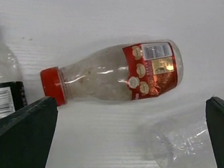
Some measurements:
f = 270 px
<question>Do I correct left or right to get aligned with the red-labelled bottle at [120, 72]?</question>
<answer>left</answer>
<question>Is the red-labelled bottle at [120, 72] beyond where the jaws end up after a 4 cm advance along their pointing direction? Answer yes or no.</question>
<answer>yes</answer>
